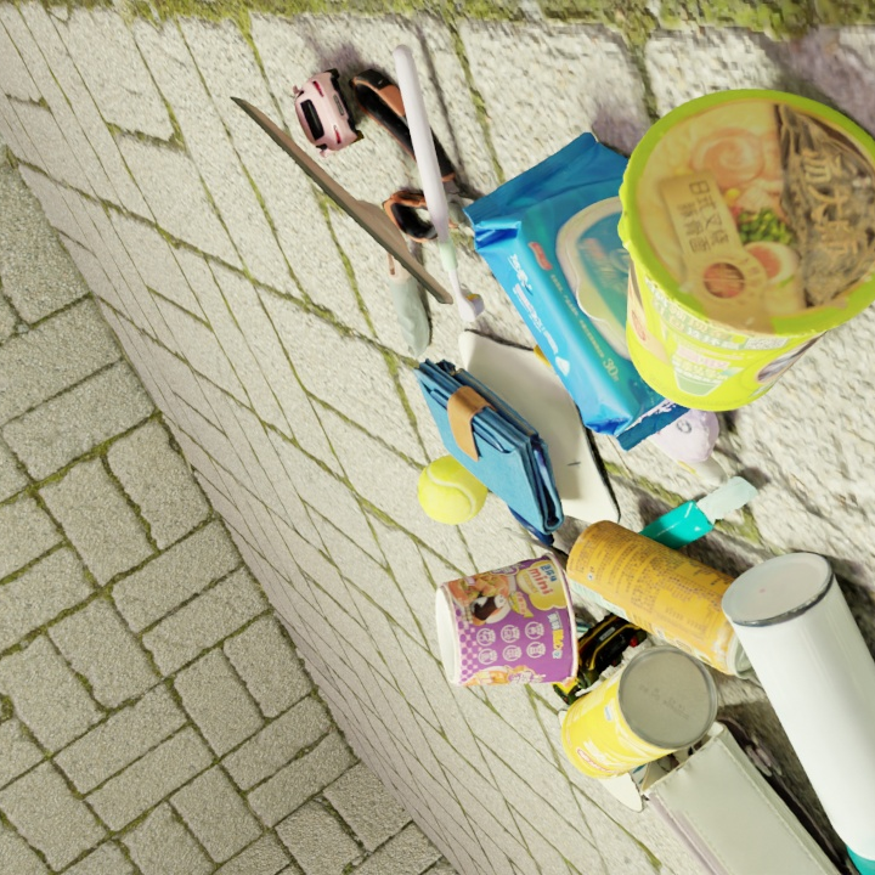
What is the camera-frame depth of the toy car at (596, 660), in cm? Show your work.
Edges: (554, 691), (630, 622)
Physical span across the view ≈ 8.9 cm
Apparent span = √((630 − 554)² + (691 − 622)²) = 103 px
Focal length ≈ 1120 px
Depth = focal length × physical span / apparent span = 1120 × 8.9 / 103 = 96.8 cm
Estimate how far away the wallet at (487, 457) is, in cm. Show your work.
Edges: (414, 370), (564, 518)
Physical span across the view ≈ 15.9 cm
Apparent span = √((564 − 414)² + (518 − 370)²) = 211 px
Depth = focal length × physical span / apparent span = 1120 × 15.9 / 211 = 84.4 cm
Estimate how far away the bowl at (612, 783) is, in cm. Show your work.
Edges: (559, 722), (643, 794)
Physical span across the view ≈ 10.2 cm
Apparent span = √((643 − 559)² + (794 − 722)²) = 111 px
Depth = focal length × physical span / apparent span = 1120 × 10.2 / 111 = 102.9 cm
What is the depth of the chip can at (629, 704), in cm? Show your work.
Edges: (562, 742), (713, 678)
Physical span across the view ≈ 12.3 cm
Apparent span = √((713 − 562)² + (742 − 678)²) = 164 px
Depth = focal length × physical span / apparent span = 1120 × 12.3 / 164 = 84.0 cm
